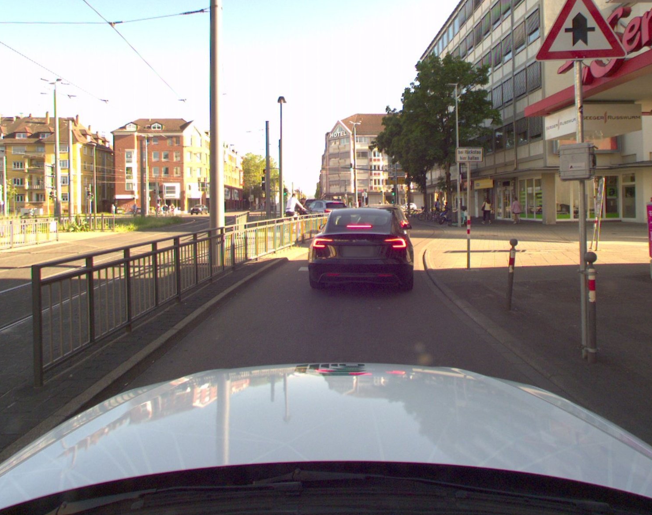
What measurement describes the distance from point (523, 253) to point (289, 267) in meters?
6.75

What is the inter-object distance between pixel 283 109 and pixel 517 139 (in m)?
21.4

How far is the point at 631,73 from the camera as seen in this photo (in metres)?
6.13

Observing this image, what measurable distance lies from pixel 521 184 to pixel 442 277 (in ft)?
76.5

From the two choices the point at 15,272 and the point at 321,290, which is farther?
the point at 15,272

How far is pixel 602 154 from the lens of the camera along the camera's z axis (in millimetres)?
24702

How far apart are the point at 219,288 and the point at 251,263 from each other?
2731 millimetres

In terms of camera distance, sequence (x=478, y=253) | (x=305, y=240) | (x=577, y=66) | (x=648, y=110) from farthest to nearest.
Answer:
(x=305, y=240), (x=478, y=253), (x=648, y=110), (x=577, y=66)

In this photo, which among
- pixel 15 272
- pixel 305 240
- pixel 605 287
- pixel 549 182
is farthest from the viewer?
pixel 549 182

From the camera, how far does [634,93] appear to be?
7.40 meters

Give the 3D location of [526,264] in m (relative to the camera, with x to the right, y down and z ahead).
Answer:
(4.58, 0.12, 9.90)

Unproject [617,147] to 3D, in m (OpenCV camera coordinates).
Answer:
(16.96, -6.32, 24.29)

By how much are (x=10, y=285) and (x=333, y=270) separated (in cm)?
588

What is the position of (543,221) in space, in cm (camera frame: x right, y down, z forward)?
(1317, -226, 2589)

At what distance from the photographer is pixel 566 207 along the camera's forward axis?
87.6 feet

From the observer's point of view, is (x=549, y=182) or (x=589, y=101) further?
(x=549, y=182)

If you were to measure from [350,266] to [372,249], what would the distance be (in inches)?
17.8

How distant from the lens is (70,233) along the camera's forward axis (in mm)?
21263

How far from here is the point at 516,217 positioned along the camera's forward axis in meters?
26.8

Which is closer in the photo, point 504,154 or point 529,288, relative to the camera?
point 529,288

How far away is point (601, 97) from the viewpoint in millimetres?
7696

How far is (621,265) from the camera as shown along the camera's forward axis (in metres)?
9.39

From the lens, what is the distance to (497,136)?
3151 centimetres
